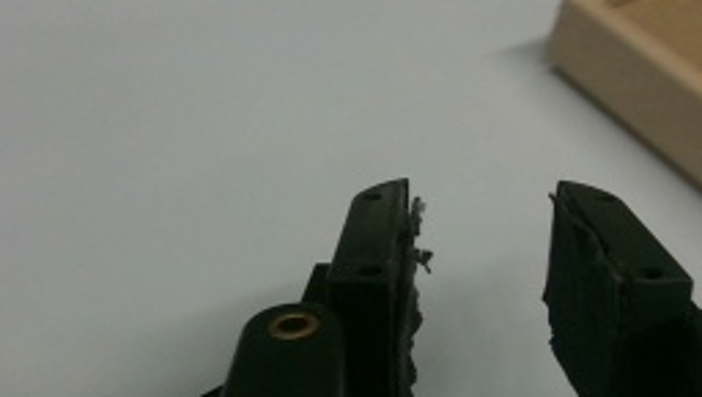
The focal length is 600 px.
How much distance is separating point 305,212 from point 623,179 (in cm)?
10.1

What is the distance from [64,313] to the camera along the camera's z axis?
14.9cm

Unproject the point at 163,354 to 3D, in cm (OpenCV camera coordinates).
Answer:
(-4.2, 3.6, 14.2)

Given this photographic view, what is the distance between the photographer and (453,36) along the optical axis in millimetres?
226

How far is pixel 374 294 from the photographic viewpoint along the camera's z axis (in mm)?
76

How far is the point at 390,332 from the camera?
3.07 inches

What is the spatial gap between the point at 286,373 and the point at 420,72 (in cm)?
16.2

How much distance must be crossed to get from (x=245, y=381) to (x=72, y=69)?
0.170m

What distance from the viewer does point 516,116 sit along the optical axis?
0.652 feet

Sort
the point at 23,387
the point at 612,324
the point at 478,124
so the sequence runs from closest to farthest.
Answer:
the point at 612,324 → the point at 23,387 → the point at 478,124

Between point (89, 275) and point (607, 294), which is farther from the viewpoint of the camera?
point (89, 275)

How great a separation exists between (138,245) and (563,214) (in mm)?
112

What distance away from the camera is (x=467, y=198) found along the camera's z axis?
17.5cm

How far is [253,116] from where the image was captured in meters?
0.194

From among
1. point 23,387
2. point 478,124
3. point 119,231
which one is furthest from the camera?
point 478,124

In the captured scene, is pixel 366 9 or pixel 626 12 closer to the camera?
pixel 626 12

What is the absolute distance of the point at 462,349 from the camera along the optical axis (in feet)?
0.472

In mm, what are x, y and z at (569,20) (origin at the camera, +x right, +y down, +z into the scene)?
(76, -62, 199)

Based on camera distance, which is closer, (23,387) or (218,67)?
(23,387)

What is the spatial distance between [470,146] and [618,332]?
12.1 cm

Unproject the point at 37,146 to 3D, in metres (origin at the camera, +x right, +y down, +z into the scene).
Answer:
(-0.088, -0.015, 0.182)

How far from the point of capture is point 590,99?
0.677 ft

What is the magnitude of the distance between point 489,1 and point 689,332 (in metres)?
0.201
